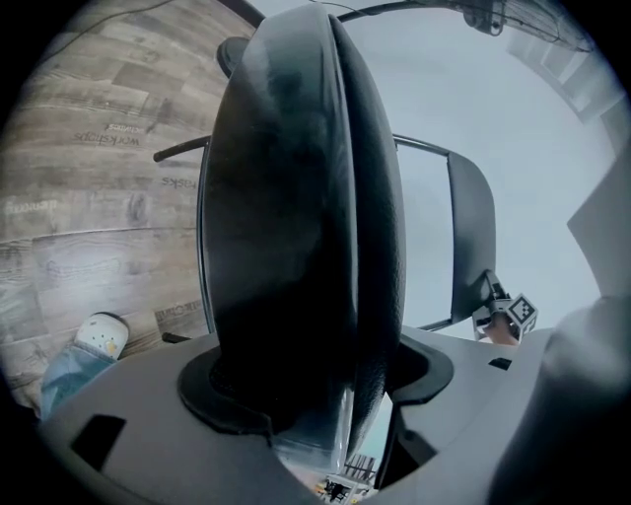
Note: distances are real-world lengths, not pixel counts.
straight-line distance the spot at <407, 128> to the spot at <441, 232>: 0.500 m
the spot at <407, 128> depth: 0.511 m
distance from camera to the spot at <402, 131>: 0.524 m
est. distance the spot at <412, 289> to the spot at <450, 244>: 0.244 m
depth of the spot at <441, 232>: 0.505 m
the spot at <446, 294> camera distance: 0.507 m
